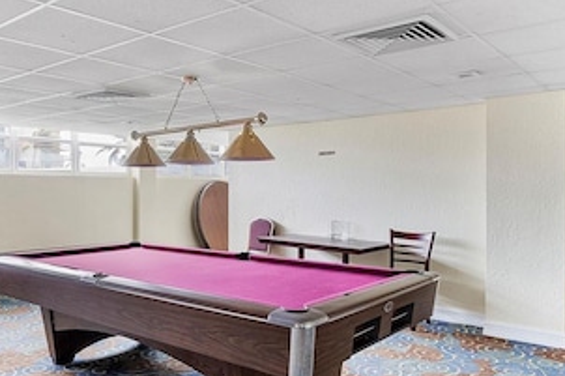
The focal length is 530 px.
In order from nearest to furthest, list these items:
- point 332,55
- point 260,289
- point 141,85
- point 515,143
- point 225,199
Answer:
point 260,289 → point 332,55 → point 141,85 → point 515,143 → point 225,199

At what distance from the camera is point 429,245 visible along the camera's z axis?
610cm

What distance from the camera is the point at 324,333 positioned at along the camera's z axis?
8.13ft

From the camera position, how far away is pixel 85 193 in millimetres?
7775

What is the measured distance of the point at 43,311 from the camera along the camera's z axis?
4026 millimetres

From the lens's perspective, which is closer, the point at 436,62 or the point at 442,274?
the point at 436,62

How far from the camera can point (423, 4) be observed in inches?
116

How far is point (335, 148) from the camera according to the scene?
721 centimetres

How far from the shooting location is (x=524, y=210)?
5.55 metres

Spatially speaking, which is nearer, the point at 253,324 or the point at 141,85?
the point at 253,324

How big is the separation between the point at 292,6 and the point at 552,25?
1.56m

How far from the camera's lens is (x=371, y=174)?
6931 mm

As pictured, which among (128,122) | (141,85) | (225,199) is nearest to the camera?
(141,85)

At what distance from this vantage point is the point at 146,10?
111 inches

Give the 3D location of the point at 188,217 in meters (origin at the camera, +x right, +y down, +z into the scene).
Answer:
(-1.74, 0.53, 9.39)

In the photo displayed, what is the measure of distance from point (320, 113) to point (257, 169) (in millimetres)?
1673

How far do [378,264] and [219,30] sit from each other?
4421 mm

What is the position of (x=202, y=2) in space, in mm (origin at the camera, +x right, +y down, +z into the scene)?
(-432, -971, 2761)

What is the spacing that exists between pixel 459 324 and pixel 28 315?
15.5 ft

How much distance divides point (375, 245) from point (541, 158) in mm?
1804

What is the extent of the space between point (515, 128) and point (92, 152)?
588 centimetres

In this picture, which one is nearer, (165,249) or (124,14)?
(124,14)

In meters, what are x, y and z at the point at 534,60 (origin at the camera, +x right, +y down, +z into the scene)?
(1.77, -0.92, 4.23)
